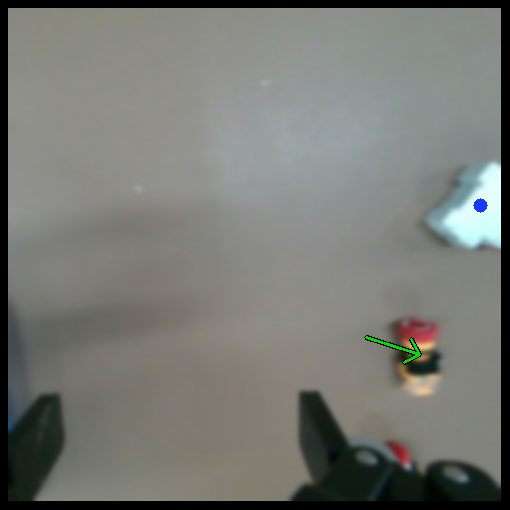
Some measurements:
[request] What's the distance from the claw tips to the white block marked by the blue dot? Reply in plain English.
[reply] About 37.3 centimeters from the white block marked by the blue dot.
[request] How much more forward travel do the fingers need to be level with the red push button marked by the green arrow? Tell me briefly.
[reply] Approximately 24.9 centimeters.
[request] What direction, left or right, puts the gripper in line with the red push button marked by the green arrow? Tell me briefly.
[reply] Right, judging by the image.
